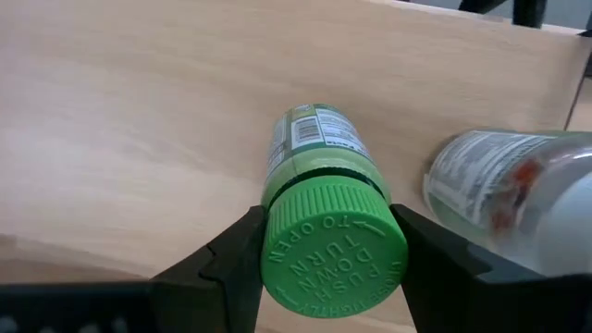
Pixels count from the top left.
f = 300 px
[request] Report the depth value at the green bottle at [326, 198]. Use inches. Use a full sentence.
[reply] Along the camera's viewing axis, the green bottle at [326, 198] is 3.2 inches out.
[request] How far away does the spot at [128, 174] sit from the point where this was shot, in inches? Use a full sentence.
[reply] In this image, the depth of the spot at [128, 174] is roughly 7.9 inches.
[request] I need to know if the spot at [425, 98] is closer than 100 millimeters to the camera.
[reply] nope
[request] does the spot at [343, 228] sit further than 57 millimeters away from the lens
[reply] yep
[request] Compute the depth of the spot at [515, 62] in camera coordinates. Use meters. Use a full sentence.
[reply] The estimated depth of the spot at [515, 62] from the camera is 0.169 meters.
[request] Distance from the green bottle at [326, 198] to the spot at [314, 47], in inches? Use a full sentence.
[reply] In the real scene, the spot at [314, 47] and the green bottle at [326, 198] are separated by 4.6 inches, point to point.
